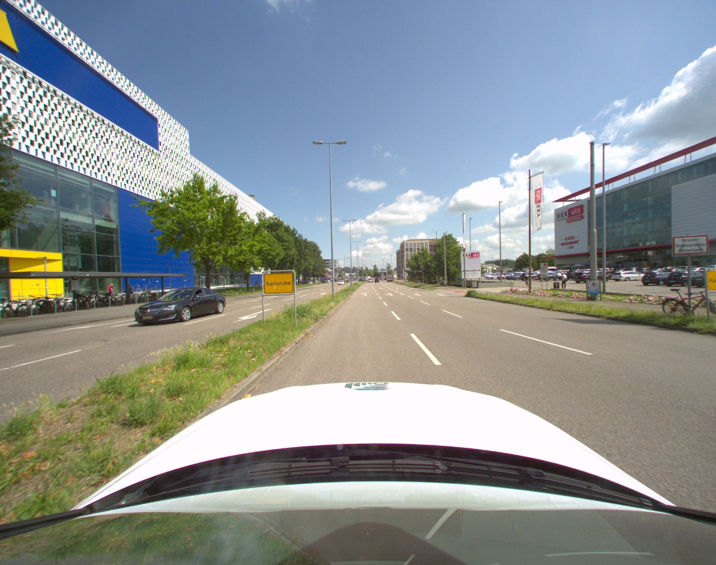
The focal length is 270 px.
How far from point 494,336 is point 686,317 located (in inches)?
273

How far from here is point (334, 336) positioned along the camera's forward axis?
7075mm

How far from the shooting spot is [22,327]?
11.2 meters

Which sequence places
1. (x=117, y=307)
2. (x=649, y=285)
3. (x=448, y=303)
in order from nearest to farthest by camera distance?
(x=448, y=303)
(x=117, y=307)
(x=649, y=285)

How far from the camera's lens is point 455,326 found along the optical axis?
8.71 meters

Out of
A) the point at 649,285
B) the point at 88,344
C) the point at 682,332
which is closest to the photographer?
the point at 88,344

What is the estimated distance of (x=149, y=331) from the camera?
864 centimetres

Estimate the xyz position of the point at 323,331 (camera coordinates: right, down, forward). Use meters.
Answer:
(-1.17, 1.47, 7.85)

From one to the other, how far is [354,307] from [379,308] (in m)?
1.45

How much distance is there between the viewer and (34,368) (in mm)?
4751

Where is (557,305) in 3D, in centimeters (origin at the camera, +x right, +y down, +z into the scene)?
(988, 124, 1359)

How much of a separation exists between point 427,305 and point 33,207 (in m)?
20.4

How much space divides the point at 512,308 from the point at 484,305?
75.8 inches

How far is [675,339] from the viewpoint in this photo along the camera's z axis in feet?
21.8

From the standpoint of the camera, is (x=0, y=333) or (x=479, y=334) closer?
(x=479, y=334)

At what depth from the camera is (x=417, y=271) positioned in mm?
77700

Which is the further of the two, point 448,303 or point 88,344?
point 448,303

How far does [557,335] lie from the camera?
23.5 ft

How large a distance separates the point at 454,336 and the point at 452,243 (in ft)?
157

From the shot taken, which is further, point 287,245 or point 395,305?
point 287,245

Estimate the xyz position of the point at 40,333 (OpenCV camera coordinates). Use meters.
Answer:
(-11.96, 1.93, 9.93)

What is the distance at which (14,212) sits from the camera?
46.8 ft

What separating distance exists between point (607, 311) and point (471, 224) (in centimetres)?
4842
